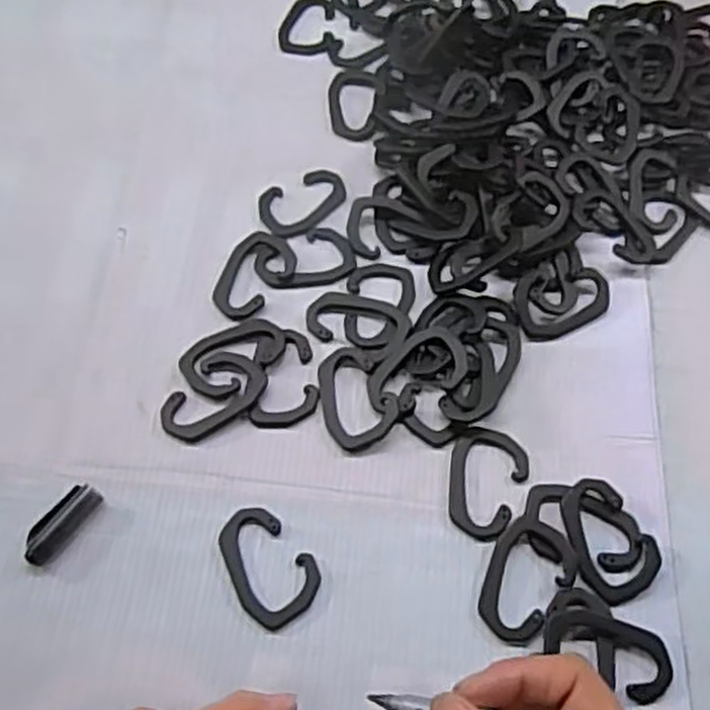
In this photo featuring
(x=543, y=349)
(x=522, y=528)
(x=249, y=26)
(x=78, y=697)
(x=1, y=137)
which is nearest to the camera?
(x=78, y=697)

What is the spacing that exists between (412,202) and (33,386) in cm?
22.0

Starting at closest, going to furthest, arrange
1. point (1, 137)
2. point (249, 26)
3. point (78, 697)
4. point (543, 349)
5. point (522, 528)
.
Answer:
point (78, 697)
point (522, 528)
point (543, 349)
point (1, 137)
point (249, 26)

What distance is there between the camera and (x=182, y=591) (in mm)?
340

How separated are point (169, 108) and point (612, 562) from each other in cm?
36.1

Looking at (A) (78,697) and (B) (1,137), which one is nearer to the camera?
(A) (78,697)

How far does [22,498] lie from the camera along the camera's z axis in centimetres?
36.0

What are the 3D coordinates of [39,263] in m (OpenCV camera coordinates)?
(-0.172, -0.050, 0.431)

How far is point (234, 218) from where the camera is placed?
0.444 metres

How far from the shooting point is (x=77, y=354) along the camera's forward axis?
1.311ft

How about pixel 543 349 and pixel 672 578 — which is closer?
pixel 672 578

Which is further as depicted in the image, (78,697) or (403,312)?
(403,312)

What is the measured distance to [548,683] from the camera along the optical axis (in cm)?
26.6

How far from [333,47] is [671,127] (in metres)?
0.218

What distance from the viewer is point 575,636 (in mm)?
332

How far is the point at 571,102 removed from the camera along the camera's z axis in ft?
1.567

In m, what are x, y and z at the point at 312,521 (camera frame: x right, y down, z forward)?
(-0.019, 0.075, 0.355)

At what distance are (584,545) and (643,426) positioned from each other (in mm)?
73

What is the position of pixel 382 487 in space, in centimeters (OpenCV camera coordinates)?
(1.3, 6.2, 36.4)

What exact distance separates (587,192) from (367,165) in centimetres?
12.6

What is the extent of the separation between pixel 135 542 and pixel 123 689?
0.061 metres

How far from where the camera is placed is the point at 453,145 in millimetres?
447

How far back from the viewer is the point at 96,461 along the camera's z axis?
0.371 metres
